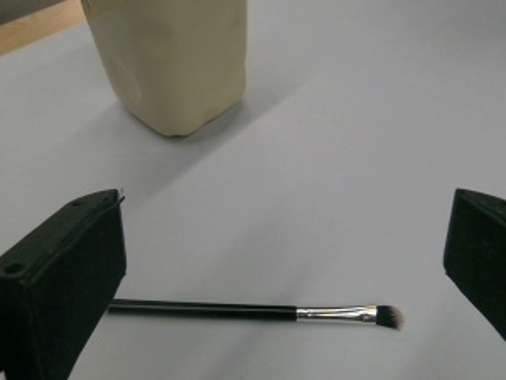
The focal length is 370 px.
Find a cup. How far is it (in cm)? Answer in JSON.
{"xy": [176, 49], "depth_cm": 20.2}
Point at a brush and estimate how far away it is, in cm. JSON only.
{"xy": [260, 313], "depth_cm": 18.5}
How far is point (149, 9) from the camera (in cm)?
18.0
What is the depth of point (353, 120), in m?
0.272
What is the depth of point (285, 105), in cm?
28.3
